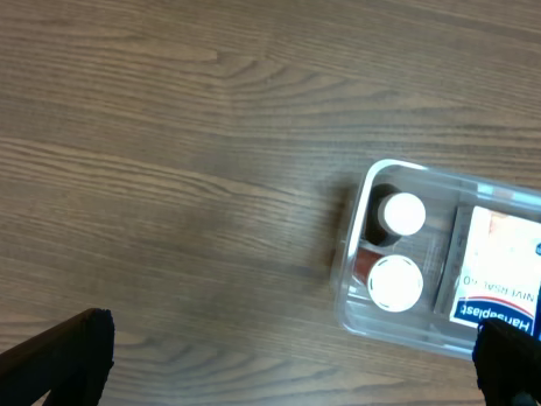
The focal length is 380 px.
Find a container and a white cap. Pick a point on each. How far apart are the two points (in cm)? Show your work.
Container: pixel (420, 328), depth ≈ 35.1 cm
White cap: pixel (397, 279), depth ≈ 23.1 cm
Difference in the image plane ≈ 9.1 cm
Depth difference = 35.1 - 23.1 = 12.0 cm
Distance = √(difference in the image plane² + depth difference²) = √(9.1² + 12.0²) = 15.1 cm
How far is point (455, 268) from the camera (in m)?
0.352
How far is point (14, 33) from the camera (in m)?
0.361
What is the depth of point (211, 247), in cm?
36.4
